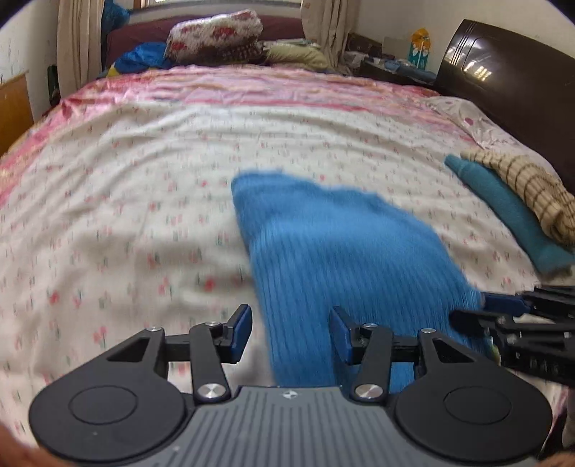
* **sensor-to-surface at (x=195, y=253) distance:** 232 mm
* **the folded teal garment at (x=510, y=215) camera distance:** 344 mm
* **farther from viewpoint the surface at (x=94, y=167) vs the cherry-print bedsheet at (x=125, y=215):** The surface at (x=94, y=167)
* **the folded teal garment at (x=510, y=215)–the blue ribbed knit sweater at (x=341, y=244) distance:** 375 mm
* **closer to viewer the blue ribbed knit sweater at (x=341, y=244) vs the surface at (x=312, y=50):** The blue ribbed knit sweater at (x=341, y=244)
* **the surface at (x=306, y=260) to the cherry-print bedsheet at (x=125, y=215) straight line:** 208 mm
* **the surface at (x=306, y=260) camera distance:** 190 mm
